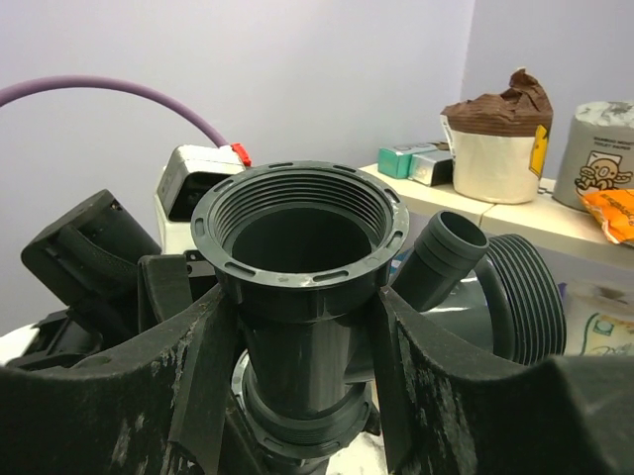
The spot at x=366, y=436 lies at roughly 68 centimeters from the camera.
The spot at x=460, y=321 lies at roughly 15 centimeters from the camera.
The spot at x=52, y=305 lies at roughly 56 centimeters from the camera.
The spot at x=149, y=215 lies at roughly 58 centimeters from the camera.
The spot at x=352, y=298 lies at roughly 11 centimeters from the camera.
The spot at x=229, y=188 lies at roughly 14 centimeters from the camera.
